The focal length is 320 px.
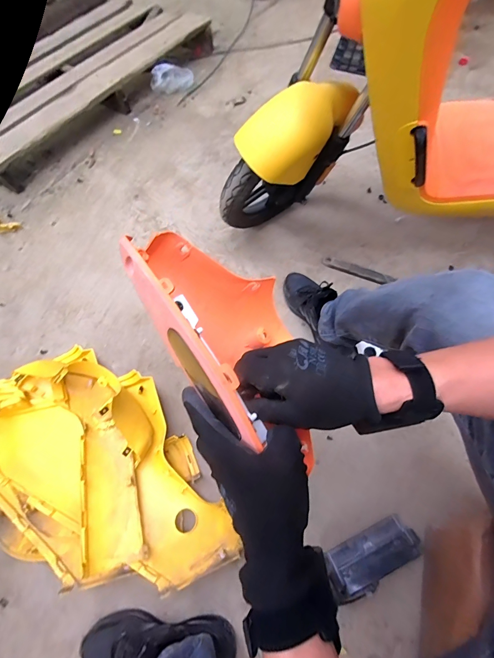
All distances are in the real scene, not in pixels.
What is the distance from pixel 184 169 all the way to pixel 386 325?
1005mm

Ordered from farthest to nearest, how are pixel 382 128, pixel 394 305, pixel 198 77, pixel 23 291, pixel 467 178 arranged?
pixel 198 77
pixel 23 291
pixel 467 178
pixel 382 128
pixel 394 305

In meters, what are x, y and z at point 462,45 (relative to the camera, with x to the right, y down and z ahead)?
(0.955, -1.256, 1.407)

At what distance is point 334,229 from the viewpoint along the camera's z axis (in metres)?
0.99

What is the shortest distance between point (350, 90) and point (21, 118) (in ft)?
3.71

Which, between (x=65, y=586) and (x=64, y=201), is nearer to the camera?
(x=65, y=586)

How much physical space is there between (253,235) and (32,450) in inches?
31.49

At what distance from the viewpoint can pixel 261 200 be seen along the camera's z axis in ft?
3.20

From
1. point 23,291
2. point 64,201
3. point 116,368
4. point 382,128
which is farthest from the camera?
point 64,201

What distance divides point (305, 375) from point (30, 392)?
68.7 cm

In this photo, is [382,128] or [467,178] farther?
[467,178]

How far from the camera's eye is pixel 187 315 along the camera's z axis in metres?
0.27

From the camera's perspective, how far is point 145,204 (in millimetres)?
1089

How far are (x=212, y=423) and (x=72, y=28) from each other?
2025 millimetres

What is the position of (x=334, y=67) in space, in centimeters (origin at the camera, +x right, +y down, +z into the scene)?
(38.3, -113.7, 138.5)

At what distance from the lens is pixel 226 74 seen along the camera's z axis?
1.43 m

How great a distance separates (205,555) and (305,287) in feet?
2.06

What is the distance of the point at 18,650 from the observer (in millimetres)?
584

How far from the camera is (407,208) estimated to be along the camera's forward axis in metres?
0.76

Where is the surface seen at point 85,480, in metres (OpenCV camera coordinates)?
(-0.315, 0.297, 0.623)

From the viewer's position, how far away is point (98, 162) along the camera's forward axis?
123.2 centimetres

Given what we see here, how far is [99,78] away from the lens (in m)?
1.31

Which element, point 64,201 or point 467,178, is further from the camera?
point 64,201
